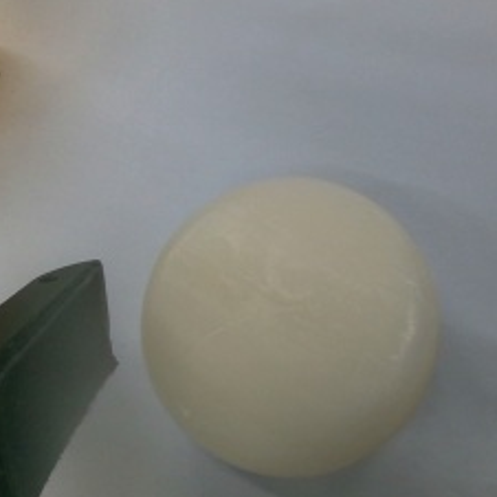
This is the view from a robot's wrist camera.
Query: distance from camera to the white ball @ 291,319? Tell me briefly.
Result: 10.0 centimetres from the camera.
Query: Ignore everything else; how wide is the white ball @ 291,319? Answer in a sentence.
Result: It's about 6.3 centimetres across.
